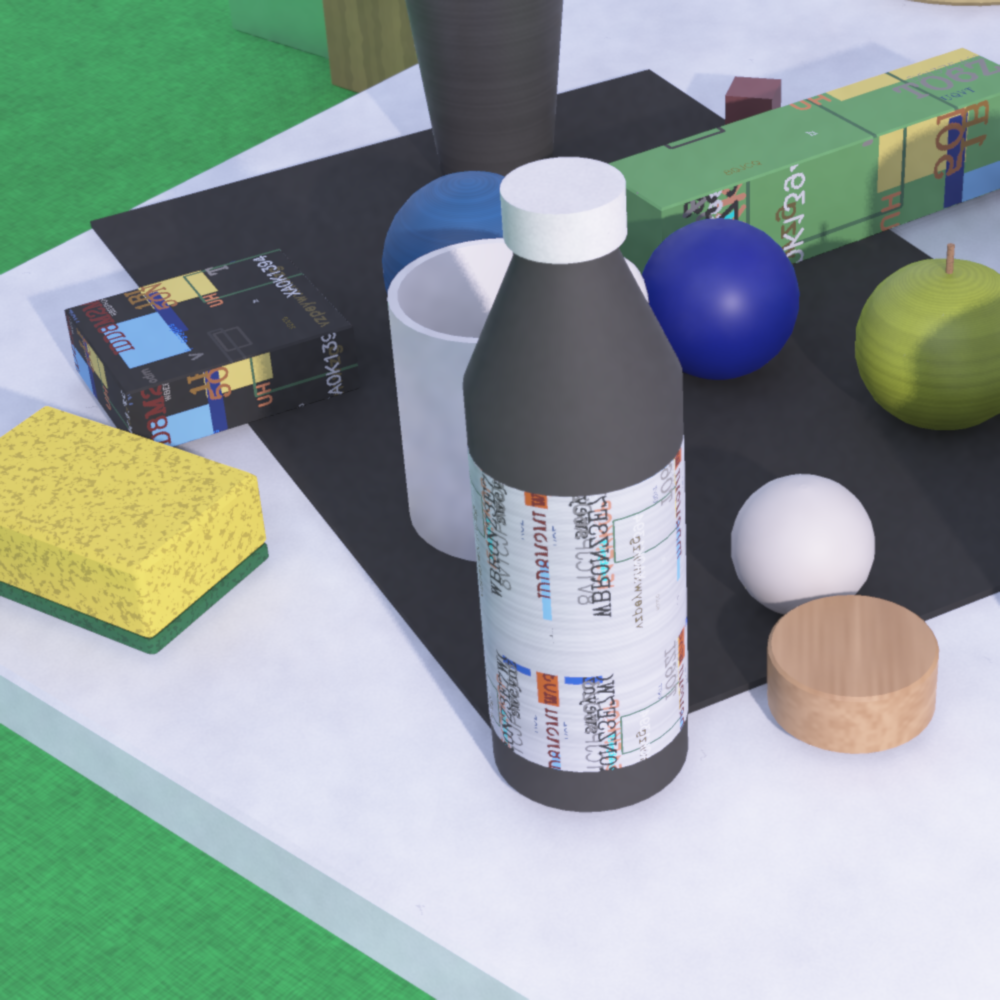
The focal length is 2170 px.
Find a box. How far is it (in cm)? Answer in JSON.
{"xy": [829, 161], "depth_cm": 82.5}
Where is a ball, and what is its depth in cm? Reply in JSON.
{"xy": [801, 542], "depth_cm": 63.3}
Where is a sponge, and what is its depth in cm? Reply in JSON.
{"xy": [121, 529], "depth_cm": 66.8}
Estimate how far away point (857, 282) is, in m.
0.827
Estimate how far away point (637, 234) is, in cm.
81.4
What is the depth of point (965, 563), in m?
0.678
